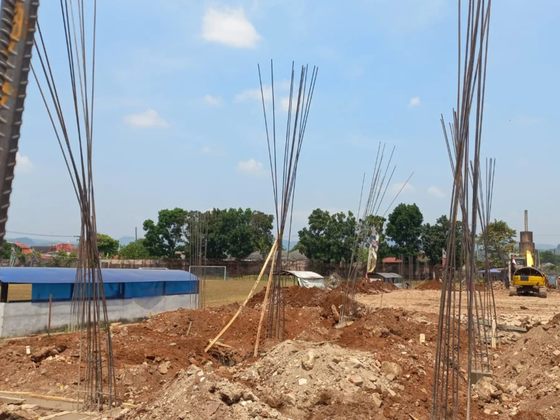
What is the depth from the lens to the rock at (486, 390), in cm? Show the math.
Opposite edges: (480, 378), (491, 399)
Actual span parallel to the image plane ≈ 29.9 cm
Apparent span = √((491 - 480)² + (399 - 378)²) = 24 px
Focal length ≈ 520 px
Depth = focal length · actual span / apparent span = 520 · 29.9 / 24 = 647.8 cm
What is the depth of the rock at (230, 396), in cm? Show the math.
Opposite edges: (218, 394), (243, 394)
Actual span parallel to the image plane ≈ 23.0 cm
Apparent span = 243 - 218 = 25 px
Depth = focal length · actual span / apparent span = 520 · 23.0 / 25 = 478.4 cm
